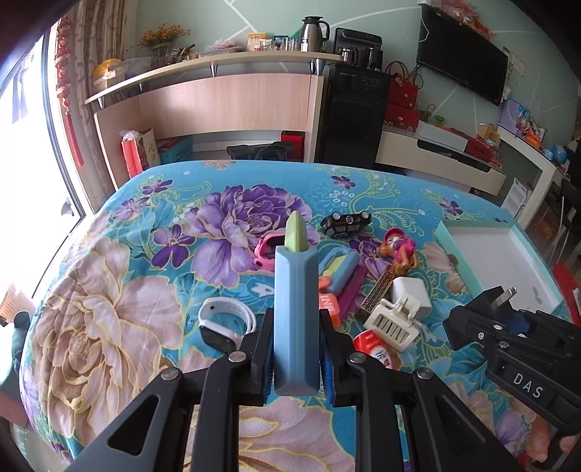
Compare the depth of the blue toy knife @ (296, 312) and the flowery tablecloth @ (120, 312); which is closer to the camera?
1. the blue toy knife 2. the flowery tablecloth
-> 1
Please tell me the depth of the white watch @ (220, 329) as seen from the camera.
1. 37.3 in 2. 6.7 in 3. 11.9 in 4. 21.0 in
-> 2
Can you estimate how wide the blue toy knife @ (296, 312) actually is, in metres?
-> 0.017 m
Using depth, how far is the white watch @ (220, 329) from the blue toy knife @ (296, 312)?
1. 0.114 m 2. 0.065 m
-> 1
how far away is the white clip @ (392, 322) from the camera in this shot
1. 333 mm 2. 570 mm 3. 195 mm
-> 3
